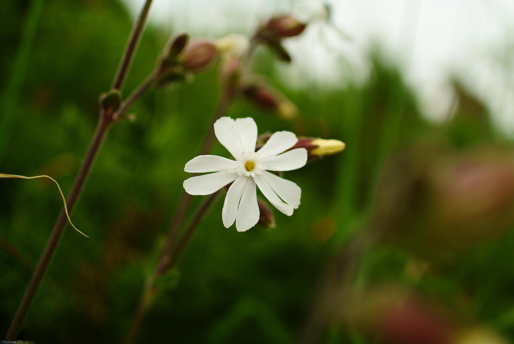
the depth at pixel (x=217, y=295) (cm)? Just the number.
15.3
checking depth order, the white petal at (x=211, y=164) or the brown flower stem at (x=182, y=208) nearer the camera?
white petal
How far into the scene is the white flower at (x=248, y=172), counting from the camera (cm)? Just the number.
8.4
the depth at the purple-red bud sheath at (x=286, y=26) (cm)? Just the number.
11.5
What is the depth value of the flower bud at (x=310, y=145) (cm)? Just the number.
9.6
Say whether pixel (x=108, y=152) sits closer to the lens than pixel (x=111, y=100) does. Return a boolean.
false
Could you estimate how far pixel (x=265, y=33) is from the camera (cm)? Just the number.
11.7
